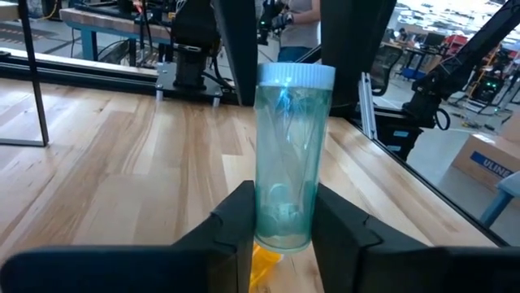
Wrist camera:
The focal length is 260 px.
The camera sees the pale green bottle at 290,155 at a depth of 87 mm.
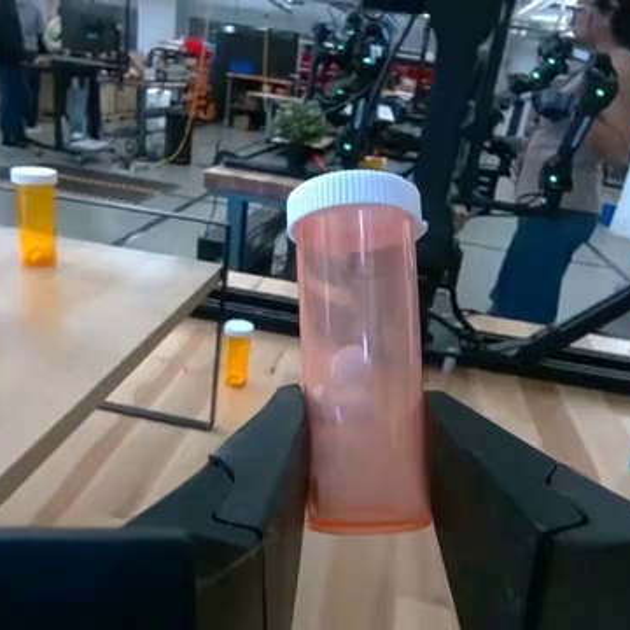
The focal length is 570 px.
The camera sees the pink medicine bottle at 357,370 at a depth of 99 mm.
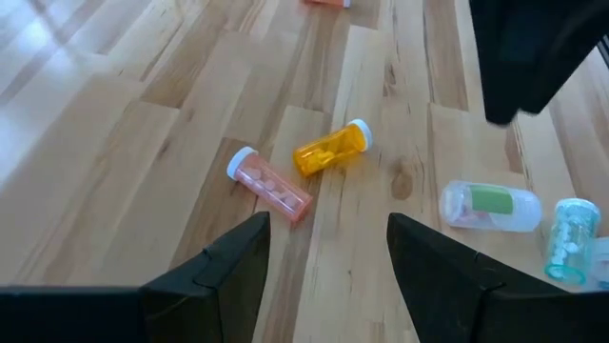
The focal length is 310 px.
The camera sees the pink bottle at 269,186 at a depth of 228 mm.
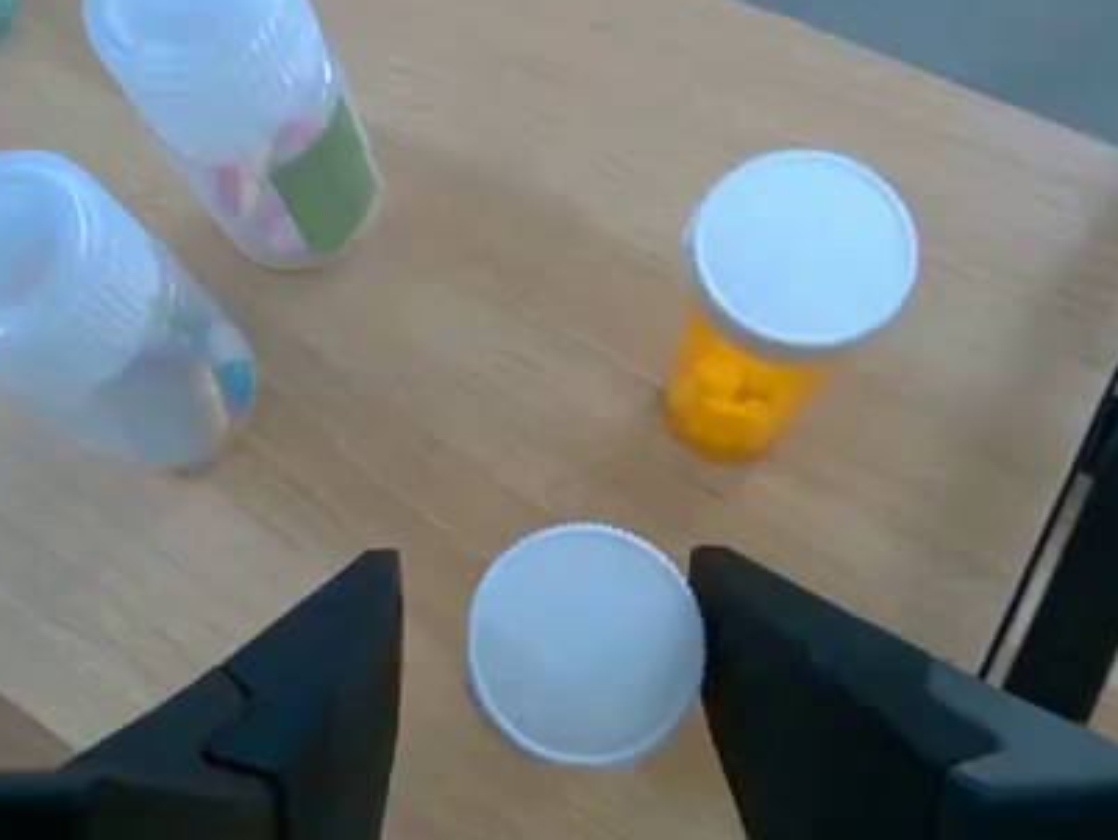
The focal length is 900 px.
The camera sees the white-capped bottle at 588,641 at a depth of 95 mm.
